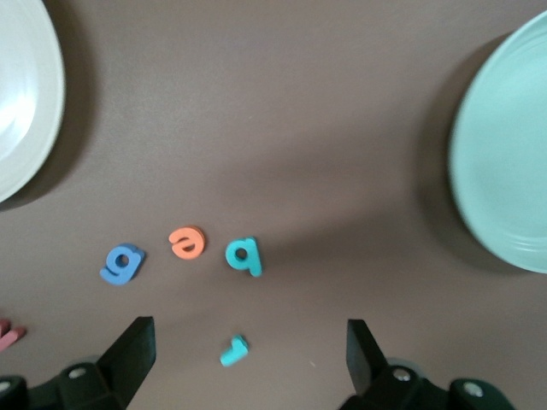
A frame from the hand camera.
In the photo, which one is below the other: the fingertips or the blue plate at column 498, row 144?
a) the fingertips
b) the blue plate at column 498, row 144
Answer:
a) the fingertips
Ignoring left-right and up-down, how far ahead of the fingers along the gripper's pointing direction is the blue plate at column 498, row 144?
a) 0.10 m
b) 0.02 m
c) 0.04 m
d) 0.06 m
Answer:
a) 0.10 m
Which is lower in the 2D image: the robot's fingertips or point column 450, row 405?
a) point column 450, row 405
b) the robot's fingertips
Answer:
a) point column 450, row 405
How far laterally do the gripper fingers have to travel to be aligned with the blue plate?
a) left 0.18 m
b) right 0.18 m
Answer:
b) right 0.18 m
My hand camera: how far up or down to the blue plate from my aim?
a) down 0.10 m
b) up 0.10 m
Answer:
b) up 0.10 m
